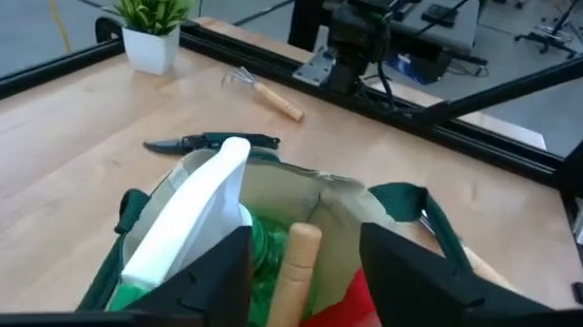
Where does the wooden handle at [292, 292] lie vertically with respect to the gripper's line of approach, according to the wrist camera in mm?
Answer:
Nudge it 56 mm down.
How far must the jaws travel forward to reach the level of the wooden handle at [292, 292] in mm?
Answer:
Roughly 43 mm.
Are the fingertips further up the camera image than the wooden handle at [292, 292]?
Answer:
Yes.
